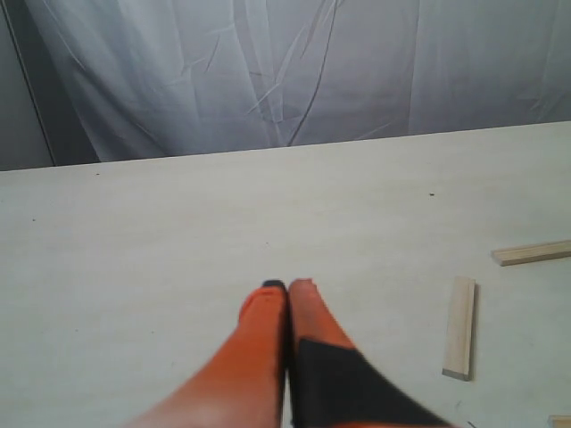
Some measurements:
Q: I wonder if pixel (516, 185) is further away from the camera than pixel (301, 105). (yes/no)
A: No.
Q: Can you estimate how far pixel (301, 105) is from pixel (39, 193)? (Unit: m) Leave out the unit.
A: 0.448
Q: Which object, pixel (39, 193) or pixel (517, 47), has more distance to the camera?
A: pixel (517, 47)
Q: How far back from the lens is pixel (291, 29)? (Unit: m) Leave out the unit.
A: 0.738
Q: distance from camera to pixel (85, 78)? (Unit: m) Leave out the unit.
A: 0.790
Q: For this image, determine the depth of pixel (41, 152). (Unit: m) Leave out the unit.
A: 0.832
Q: Based on this photo, what's the distance between pixel (41, 152) and pixel (517, 47)? (Unit: m) Leave out the unit.
A: 0.892
